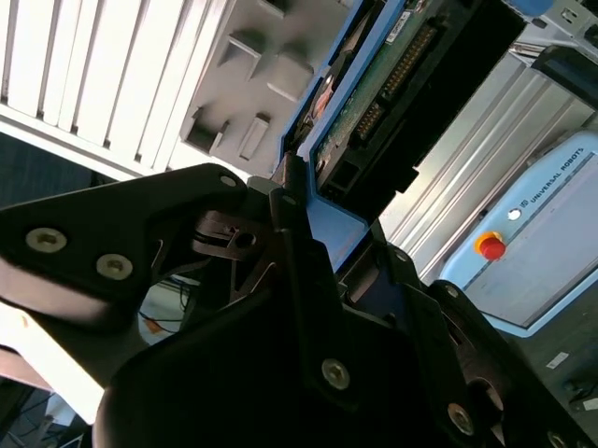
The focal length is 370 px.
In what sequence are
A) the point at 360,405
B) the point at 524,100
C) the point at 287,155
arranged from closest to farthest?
the point at 360,405
the point at 287,155
the point at 524,100

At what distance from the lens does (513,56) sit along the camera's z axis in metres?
0.404

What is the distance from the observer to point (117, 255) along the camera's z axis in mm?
73

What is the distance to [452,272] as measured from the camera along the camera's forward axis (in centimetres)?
50.9

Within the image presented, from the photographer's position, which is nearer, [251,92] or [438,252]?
[251,92]

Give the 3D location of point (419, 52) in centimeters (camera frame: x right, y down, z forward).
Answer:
(3.8, -5.4, 11.7)

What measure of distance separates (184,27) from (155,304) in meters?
1.279

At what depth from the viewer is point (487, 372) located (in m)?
0.102

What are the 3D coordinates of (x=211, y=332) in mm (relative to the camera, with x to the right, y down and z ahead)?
(-16, 21, 70)

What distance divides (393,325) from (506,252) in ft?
1.561

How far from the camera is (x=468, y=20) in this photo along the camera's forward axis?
11.0 centimetres

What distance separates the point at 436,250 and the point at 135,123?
443 millimetres

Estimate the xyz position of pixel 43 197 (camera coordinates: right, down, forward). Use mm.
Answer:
(-965, -90, 1388)

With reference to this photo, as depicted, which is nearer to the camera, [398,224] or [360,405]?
[360,405]

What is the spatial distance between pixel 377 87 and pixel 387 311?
0.075m

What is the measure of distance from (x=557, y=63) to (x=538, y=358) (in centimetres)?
210.1

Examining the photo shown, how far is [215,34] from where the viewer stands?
39.6 centimetres

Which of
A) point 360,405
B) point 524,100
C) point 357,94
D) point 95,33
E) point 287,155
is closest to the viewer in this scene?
point 360,405

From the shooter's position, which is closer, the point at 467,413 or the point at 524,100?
the point at 467,413

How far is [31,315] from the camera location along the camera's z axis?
0.067 m

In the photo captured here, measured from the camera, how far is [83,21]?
38.8 cm

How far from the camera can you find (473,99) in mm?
430

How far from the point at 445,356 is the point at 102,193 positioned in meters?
0.089
